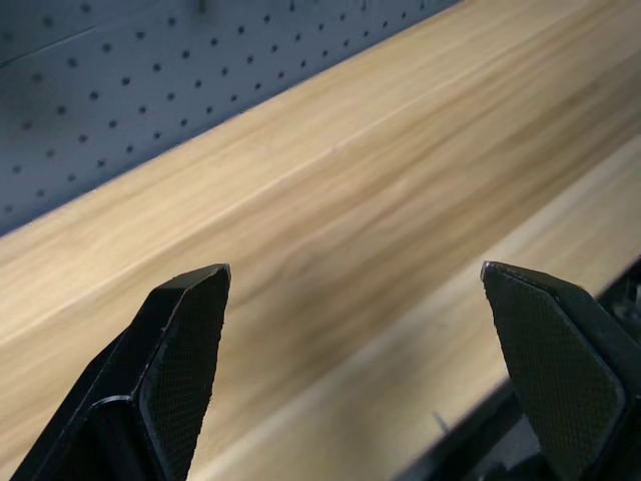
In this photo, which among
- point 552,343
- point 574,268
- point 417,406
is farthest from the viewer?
point 574,268

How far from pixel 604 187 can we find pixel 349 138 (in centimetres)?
19.4

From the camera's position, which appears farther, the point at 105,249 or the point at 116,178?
the point at 116,178

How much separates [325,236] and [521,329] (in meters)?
0.187

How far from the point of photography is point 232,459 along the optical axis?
20.6 centimetres

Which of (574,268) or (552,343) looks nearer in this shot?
(552,343)

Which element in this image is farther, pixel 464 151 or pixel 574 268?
pixel 464 151

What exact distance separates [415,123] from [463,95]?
0.055 m

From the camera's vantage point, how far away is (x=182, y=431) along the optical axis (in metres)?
0.070

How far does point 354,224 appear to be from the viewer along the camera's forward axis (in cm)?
27.0

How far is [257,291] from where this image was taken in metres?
0.251

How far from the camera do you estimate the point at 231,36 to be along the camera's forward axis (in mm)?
317

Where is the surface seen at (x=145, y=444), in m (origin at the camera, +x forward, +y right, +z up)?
(0.061, -0.027, -0.031)

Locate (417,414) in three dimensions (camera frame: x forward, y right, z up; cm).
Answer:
(21.4, 5.4, -9.3)

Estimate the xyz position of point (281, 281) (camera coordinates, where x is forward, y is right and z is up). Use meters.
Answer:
(0.253, -0.024, -0.024)

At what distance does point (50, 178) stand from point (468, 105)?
1.124 ft

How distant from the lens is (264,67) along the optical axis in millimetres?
347

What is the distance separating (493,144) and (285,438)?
0.842 feet

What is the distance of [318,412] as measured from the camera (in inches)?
8.54

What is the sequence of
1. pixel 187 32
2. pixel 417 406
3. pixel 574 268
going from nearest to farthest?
pixel 417 406
pixel 574 268
pixel 187 32

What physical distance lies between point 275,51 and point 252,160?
110 mm

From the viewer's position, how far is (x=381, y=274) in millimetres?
253

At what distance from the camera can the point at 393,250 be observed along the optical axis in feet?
0.855
